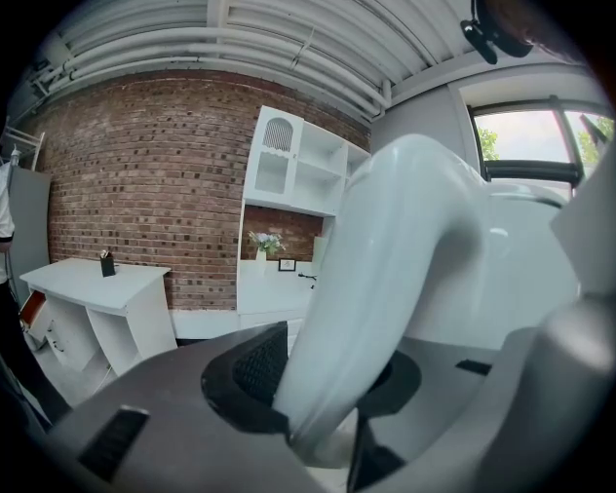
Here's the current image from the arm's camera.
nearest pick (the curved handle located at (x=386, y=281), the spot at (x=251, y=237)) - the curved handle located at (x=386, y=281)
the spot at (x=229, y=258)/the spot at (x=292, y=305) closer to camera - the spot at (x=292, y=305)
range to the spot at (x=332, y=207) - 47.1 inches
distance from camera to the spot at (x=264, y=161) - 32.8 inches
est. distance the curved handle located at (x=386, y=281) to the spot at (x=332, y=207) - 47.7 inches
